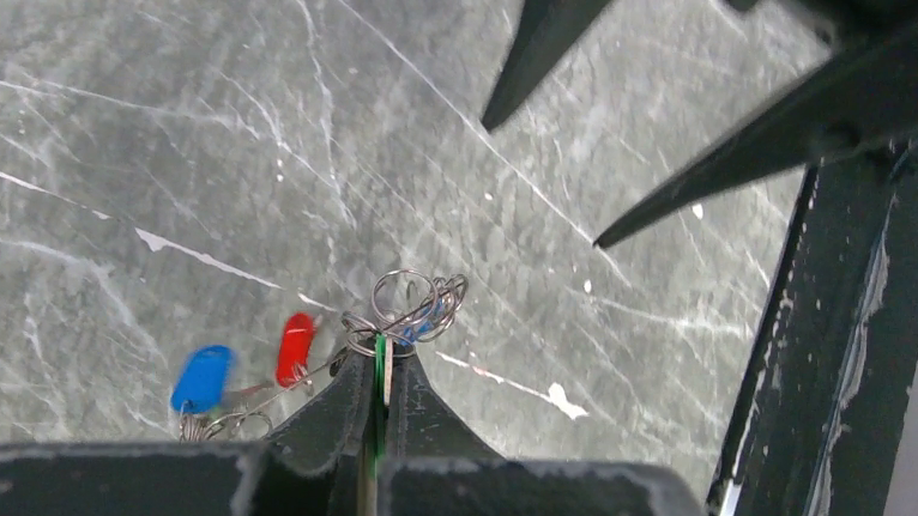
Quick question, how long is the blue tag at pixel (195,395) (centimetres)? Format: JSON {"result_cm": 4.3}
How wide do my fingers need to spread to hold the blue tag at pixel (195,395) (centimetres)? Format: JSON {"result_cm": 2.8}
